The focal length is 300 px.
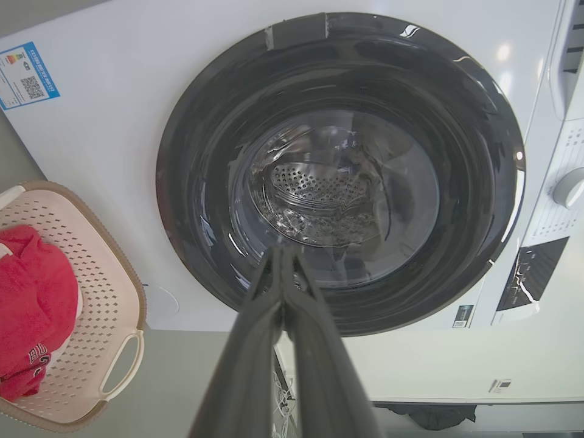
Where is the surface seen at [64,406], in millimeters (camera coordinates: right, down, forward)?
(-316, 261, 393)

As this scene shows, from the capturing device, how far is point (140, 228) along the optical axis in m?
0.494

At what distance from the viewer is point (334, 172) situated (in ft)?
1.386

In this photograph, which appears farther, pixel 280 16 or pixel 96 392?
pixel 96 392

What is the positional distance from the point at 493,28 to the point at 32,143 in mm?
616

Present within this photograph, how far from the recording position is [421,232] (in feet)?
1.433

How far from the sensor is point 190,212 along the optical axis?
42.2 centimetres

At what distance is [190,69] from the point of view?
33.3 centimetres

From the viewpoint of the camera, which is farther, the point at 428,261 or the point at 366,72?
the point at 428,261

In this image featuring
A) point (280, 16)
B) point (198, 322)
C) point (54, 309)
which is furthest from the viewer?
point (198, 322)

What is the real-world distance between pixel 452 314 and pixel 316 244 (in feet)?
0.915

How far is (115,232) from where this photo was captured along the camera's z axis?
501mm

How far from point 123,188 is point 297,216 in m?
0.275

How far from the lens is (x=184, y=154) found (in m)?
0.373

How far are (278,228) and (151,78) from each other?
275 millimetres

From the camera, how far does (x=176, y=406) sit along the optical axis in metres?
0.802

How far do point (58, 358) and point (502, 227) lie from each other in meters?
0.670

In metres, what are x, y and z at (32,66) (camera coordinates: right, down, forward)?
(-0.337, -0.198, 0.353)

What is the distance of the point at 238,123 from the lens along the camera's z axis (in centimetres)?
35.5

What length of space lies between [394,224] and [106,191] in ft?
1.482

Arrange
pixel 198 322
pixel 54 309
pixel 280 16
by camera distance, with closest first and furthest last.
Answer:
pixel 280 16 → pixel 54 309 → pixel 198 322

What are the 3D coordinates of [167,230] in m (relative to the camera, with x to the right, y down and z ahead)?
(-0.188, 0.017, 0.440)
